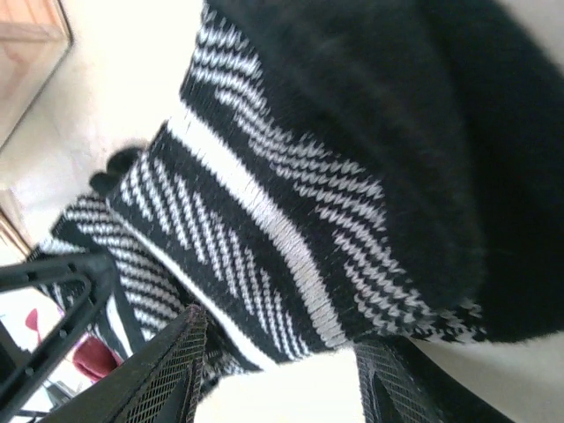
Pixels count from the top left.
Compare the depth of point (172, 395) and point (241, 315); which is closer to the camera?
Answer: Point (172, 395)
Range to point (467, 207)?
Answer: 0.07m
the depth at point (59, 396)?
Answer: 0.48m
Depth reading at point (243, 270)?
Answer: 0.10m
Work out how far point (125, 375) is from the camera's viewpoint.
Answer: 0.06m
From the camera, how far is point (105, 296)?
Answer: 0.14m
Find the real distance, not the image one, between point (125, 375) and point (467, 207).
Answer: 0.07m
